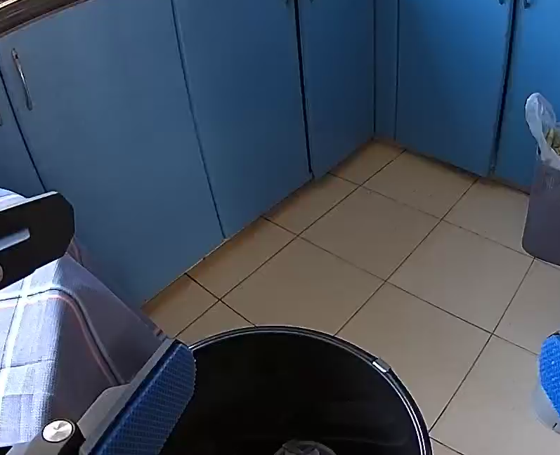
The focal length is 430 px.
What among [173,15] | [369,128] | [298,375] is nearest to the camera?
[298,375]

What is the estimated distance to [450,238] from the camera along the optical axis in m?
1.133

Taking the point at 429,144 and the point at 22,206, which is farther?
the point at 429,144

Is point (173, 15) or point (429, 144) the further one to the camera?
point (429, 144)

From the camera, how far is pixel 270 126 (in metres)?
1.141

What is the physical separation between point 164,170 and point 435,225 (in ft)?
2.473

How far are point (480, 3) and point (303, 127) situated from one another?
62.0 cm

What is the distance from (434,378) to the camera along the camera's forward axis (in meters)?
0.822

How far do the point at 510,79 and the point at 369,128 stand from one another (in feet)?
1.817

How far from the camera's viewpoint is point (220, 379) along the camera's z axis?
14.06 inches

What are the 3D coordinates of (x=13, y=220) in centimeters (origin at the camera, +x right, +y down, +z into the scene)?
(-6.8, -0.1, 9.4)

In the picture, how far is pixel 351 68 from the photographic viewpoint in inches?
50.02

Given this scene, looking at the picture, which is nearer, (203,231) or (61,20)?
(61,20)

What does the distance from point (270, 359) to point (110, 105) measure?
2.136 ft

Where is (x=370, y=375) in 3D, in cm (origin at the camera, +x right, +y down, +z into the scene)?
(6.3, 10.9, 29.8)

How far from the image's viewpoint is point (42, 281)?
305 mm

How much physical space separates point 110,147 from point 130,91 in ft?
0.389

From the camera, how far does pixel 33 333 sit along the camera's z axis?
26.6cm

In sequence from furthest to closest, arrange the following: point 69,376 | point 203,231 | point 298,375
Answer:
1. point 203,231
2. point 298,375
3. point 69,376

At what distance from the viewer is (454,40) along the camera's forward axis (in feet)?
3.583

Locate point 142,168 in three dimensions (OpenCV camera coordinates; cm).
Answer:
(-30.4, -12.4, 90.7)

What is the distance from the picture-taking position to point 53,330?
26.7 cm

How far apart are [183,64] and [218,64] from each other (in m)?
0.097
